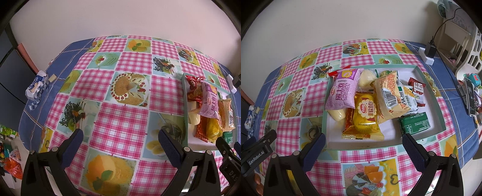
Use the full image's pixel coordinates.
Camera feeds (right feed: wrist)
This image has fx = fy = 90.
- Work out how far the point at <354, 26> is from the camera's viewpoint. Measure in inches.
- 13.8 inches
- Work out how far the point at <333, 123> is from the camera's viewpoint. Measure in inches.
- 8.5 inches
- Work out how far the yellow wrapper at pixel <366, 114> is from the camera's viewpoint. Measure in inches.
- 6.2 inches
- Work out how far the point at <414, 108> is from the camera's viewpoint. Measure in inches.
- 6.9 inches
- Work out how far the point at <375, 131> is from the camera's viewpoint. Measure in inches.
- 6.3 inches
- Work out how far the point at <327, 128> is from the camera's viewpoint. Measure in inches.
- 8.1 inches
